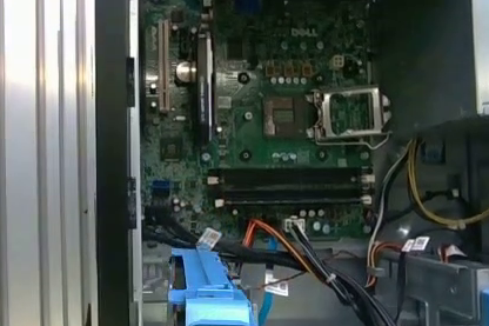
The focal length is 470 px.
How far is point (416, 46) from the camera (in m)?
0.389
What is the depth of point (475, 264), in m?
0.340
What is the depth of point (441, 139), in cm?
46.0
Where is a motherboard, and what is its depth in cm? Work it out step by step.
Location: (263, 114)
Edges: (258, 217), (266, 6)
Size in pixels = sqrt((266 - 258)^2 + (217 - 6)^2) = 211 px
True size ≈ 20.5 cm
Depth = focal length * true size / size in pixels = 470 * 20.5 / 211 = 45.7 cm
